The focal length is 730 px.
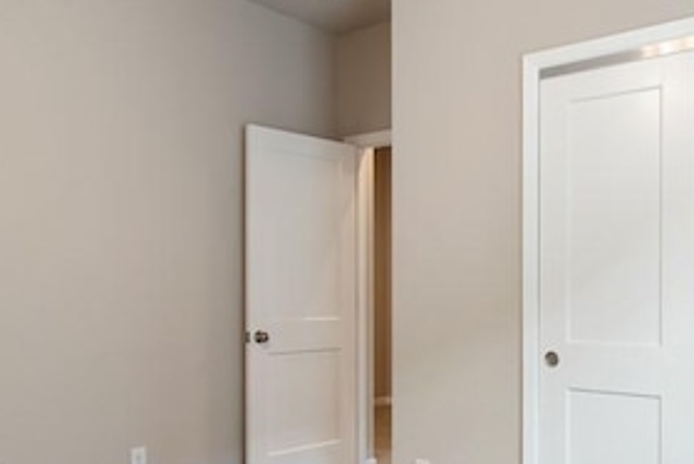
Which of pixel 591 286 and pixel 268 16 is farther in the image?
pixel 268 16

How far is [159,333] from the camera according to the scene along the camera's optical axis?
12.1 feet

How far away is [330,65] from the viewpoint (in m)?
4.71

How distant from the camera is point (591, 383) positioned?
2.63 metres

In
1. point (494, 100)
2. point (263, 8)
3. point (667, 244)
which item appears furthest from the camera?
point (263, 8)

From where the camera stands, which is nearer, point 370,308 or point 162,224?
point 162,224

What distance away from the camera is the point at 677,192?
96.5 inches

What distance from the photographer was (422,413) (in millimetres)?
3130

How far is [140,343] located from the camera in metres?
3.60

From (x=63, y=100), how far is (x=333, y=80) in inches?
69.4

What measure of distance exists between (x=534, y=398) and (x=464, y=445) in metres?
0.40

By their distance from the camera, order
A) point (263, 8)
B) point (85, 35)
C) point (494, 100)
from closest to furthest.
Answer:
1. point (494, 100)
2. point (85, 35)
3. point (263, 8)

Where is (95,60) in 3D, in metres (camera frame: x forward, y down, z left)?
(3.57, -0.76, 1.12)

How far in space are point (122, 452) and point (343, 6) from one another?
263cm

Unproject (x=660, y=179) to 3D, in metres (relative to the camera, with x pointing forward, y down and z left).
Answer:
(2.50, -0.18, -1.11)

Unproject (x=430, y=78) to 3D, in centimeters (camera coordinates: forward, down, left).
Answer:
(327, -66, -38)

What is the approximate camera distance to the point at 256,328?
3952 mm

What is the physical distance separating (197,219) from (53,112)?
84 cm

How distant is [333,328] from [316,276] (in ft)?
1.08

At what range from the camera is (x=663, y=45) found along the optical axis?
99.6 inches

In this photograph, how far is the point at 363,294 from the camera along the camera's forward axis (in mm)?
4474

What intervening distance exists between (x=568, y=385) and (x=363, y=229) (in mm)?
2080

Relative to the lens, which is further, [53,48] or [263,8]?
[263,8]
